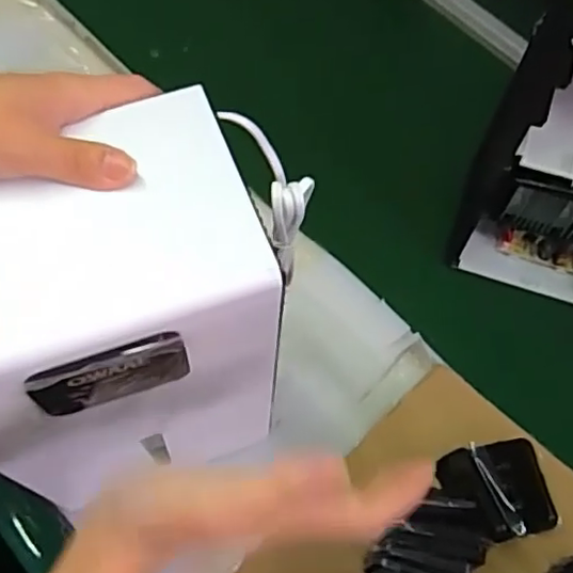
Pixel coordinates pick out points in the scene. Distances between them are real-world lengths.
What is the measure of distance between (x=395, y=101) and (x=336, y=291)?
1.222 feet

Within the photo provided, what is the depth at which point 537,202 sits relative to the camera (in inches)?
27.04

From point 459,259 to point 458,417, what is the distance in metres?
0.201

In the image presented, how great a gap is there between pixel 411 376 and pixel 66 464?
35.1cm

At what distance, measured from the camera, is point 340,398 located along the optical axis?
65.1 centimetres

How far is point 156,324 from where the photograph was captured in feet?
1.081

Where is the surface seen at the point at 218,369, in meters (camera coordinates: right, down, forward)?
(-0.046, 0.057, 0.424)

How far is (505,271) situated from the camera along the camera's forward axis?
0.762 metres

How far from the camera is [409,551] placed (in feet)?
1.755

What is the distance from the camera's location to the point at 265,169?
0.443 metres

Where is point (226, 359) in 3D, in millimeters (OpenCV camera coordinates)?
(-39, 49, 414)

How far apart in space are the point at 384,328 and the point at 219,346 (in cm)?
33.7

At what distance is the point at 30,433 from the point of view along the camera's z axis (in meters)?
0.385

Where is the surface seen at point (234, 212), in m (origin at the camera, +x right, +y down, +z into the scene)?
(-0.029, -0.038, 0.352)

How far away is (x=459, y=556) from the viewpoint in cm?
53.3

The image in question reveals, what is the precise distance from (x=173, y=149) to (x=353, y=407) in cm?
36.7

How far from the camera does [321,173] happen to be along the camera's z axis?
0.996 meters
